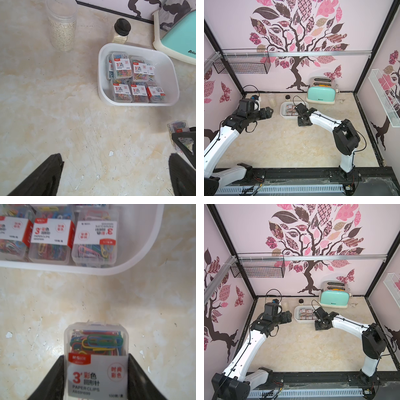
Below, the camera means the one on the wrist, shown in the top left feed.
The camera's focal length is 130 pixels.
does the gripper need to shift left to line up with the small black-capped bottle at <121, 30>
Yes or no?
No
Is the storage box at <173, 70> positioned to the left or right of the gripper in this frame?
Right, no doubt.
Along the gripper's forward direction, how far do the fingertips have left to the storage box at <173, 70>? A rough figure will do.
33 centimetres in the pointing direction.
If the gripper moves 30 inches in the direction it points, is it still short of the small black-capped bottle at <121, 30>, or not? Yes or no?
No
